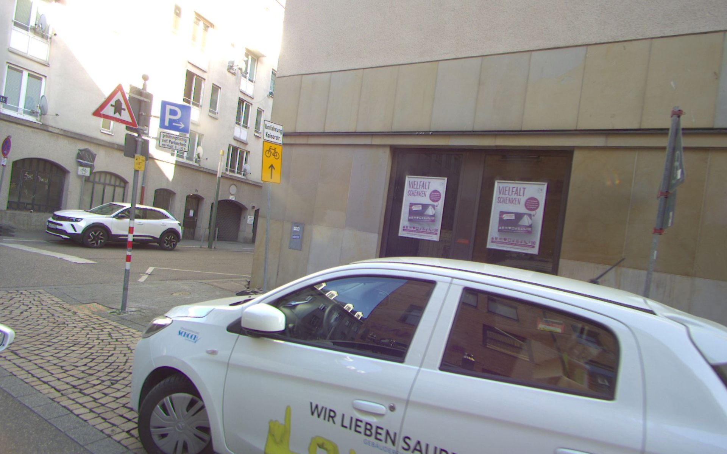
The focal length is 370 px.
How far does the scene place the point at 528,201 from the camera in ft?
15.6

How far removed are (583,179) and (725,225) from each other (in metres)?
1.33

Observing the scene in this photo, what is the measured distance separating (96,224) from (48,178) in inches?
147

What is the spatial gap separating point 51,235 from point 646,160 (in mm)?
14973

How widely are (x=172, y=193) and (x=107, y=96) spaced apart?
14.5 meters

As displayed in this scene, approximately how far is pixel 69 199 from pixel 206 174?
641 cm

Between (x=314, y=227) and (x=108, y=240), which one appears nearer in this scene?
(x=314, y=227)

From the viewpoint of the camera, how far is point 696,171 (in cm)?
385

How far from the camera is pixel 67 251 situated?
10504 mm

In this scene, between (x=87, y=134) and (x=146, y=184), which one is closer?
(x=87, y=134)

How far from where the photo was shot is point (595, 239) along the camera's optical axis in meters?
4.25

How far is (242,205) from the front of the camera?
22.3m

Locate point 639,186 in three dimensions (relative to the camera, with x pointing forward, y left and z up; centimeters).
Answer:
(408, -300, 53)

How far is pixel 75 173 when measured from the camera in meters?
14.1

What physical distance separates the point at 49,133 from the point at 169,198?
547cm

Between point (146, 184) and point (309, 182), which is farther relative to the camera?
point (146, 184)

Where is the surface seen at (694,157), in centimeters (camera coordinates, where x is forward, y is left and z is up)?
(386, -340, 79)

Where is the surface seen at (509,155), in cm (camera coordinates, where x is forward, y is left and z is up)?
(489, -190, 103)

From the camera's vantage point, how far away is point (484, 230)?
499cm

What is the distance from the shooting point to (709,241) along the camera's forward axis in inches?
149

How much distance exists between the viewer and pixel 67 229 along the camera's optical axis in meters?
11.6

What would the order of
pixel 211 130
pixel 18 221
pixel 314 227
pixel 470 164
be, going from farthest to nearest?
pixel 211 130, pixel 18 221, pixel 314 227, pixel 470 164

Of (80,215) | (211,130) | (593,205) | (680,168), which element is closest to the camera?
(680,168)
